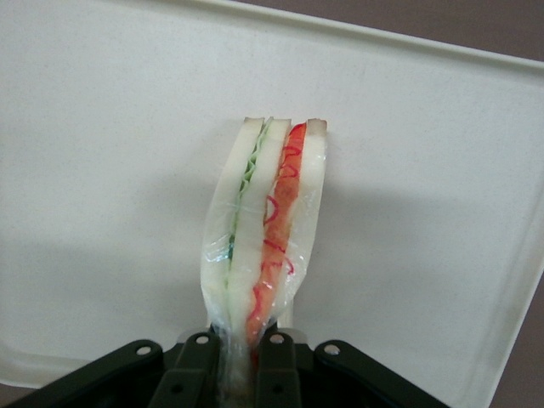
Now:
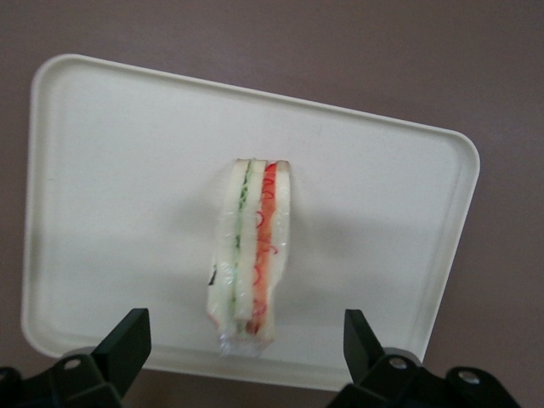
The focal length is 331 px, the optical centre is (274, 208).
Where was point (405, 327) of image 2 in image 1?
[472, 345]
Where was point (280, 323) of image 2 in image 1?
hidden
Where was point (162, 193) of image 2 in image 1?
[140, 168]
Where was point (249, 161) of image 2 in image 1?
[263, 120]
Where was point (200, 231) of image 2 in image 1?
[194, 220]
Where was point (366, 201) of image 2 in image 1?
[427, 175]
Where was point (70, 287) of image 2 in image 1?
[24, 296]
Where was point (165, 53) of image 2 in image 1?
out of view
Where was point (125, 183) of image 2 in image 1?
[87, 154]
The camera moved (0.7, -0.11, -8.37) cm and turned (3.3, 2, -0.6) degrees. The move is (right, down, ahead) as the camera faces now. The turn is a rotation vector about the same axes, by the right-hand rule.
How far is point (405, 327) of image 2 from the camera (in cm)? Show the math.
Match in image 1: (472, 345)
Lens distortion: small
Without the rotation = (472, 345) rotated by (-3.3, -2, 0.6) degrees = (460, 367)
Disparity in x = 460 - 405 = 55 px
Pixels from centre = 460 - 274 = 186 px
Depth = (focal length × move right - pixels from centre × move ahead) / disparity = (331 × 0.7 - 186 × (-8.37)) / 55 = (231.7 - (-1556.82)) / 55 = 1788.52 / 55 = 32.5 cm
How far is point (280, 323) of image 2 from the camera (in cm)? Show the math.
Match in image 1: hidden, so can't triangulate
Depth by eye ≈ 31.6 cm
